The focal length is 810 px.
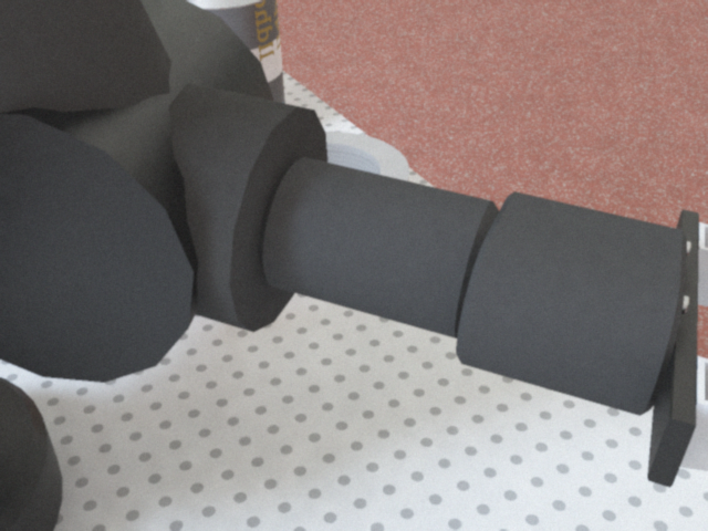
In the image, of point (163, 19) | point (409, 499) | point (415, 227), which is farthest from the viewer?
point (409, 499)

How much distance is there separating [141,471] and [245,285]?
14.2 centimetres

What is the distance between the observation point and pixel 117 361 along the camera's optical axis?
26.8 centimetres

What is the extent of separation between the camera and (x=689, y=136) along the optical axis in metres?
2.056

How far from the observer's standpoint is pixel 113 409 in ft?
1.265

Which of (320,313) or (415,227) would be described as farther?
(320,313)

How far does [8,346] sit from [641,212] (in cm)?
167.7

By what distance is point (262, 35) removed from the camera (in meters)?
0.557

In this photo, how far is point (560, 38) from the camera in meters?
2.639

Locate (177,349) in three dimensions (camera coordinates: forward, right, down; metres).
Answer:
(0.420, -0.091, 0.043)

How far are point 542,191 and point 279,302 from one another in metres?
1.640

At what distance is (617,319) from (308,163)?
10.7 centimetres

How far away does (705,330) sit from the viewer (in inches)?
57.09

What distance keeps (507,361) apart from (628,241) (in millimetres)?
51

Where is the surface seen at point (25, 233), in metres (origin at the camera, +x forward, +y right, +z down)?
(0.242, -0.098, -0.009)

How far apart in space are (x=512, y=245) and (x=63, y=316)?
143mm

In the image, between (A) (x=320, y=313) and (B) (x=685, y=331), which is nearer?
(B) (x=685, y=331)

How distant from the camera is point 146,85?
0.246 meters

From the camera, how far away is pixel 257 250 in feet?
0.845

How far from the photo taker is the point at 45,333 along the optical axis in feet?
0.872

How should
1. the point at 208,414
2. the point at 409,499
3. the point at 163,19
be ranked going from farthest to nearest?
the point at 208,414, the point at 409,499, the point at 163,19

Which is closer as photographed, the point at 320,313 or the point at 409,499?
the point at 409,499

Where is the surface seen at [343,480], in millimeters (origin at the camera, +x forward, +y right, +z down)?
(348, -4, 92)
